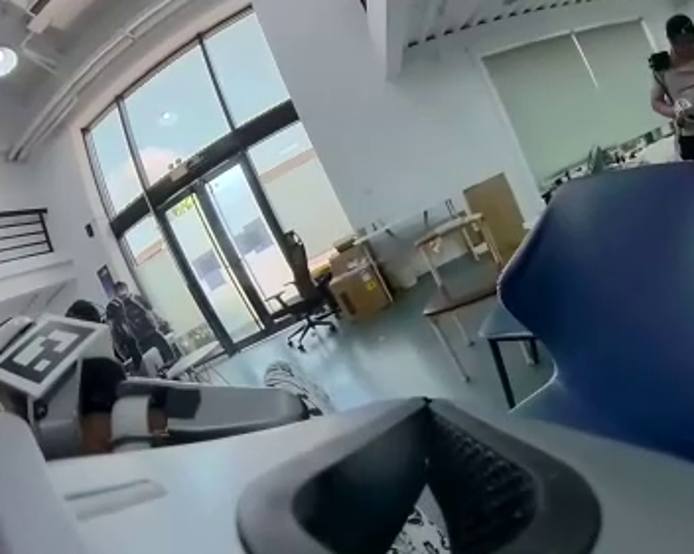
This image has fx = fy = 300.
Q1. Could you estimate how far pixel (566, 46) is from the camera?
A1. Around 2.64 metres

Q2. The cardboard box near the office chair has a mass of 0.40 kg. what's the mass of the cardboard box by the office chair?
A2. 0.40 kg

Q3. I'm trying to figure out if the blue chair @ (661, 312) or pixel (355, 255) is closer to the camera. Which?
A3. The blue chair @ (661, 312)

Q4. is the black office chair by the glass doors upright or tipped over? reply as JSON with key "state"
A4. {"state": "upright"}

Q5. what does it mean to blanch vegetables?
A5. boil briefly, then chill in ice water

Q6. I want to know how far pixel (355, 255) is from the blue chair @ (661, 312).
A6. Around 3.07 metres

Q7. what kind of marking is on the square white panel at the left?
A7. black and white fiducial-style marker

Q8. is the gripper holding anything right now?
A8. No, nothing is held in the gripper.

Q9. Report the depth difference of pixel (275, 135) with respect to pixel (349, 89).
A9. Around 0.50 metres

